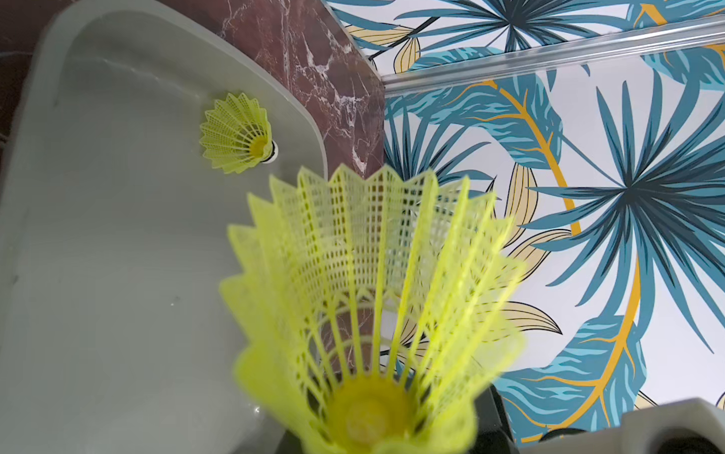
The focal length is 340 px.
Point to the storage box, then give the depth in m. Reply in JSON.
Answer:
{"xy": [95, 211], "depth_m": 0.221}

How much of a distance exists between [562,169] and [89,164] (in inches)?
27.80

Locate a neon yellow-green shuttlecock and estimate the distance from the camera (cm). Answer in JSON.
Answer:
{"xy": [372, 305], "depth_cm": 8.8}

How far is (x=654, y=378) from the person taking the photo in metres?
0.568

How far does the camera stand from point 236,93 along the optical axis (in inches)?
11.51

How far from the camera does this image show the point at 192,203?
0.938 ft

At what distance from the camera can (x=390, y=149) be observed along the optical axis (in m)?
0.787

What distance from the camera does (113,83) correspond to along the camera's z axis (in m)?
0.223

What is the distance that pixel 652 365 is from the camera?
56.9cm

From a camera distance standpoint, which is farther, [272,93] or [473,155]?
[473,155]

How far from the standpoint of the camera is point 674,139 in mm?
570

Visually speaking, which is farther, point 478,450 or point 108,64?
point 108,64

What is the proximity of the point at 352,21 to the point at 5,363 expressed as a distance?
1.953ft

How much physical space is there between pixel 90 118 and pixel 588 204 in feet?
2.356

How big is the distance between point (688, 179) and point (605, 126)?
151mm

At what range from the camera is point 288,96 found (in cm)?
30.8

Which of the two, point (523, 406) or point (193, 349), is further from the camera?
point (523, 406)

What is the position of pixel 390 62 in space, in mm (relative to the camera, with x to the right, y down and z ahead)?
(62, -338, 713)

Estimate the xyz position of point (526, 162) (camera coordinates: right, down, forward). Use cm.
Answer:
(33.0, -12.3, 66.5)
